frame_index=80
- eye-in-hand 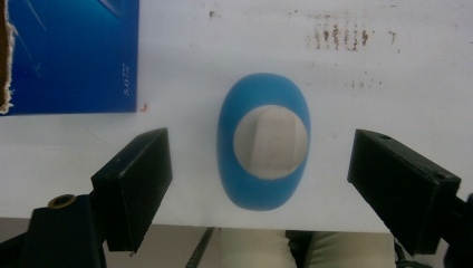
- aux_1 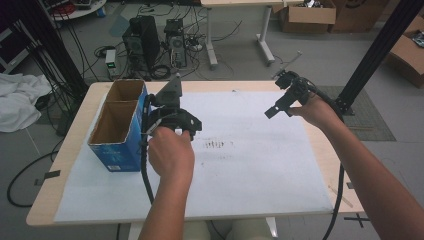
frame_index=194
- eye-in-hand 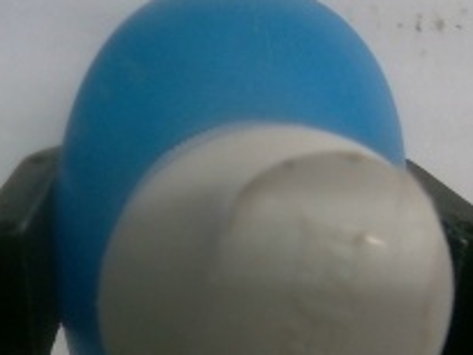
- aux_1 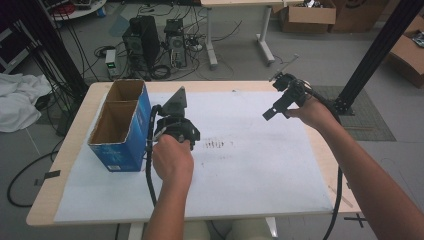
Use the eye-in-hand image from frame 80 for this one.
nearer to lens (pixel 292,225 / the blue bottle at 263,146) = blue bottle at 263,146
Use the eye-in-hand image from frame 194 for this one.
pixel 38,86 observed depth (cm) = 22.9
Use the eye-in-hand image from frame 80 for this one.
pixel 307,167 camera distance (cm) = 29.7
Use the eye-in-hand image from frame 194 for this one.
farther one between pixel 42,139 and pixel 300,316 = pixel 42,139
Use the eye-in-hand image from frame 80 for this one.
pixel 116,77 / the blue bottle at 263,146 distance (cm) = 19.9
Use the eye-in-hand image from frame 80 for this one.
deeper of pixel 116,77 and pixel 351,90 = pixel 351,90
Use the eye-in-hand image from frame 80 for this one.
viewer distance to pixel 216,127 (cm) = 29.2
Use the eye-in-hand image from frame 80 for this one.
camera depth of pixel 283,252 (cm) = 45.0
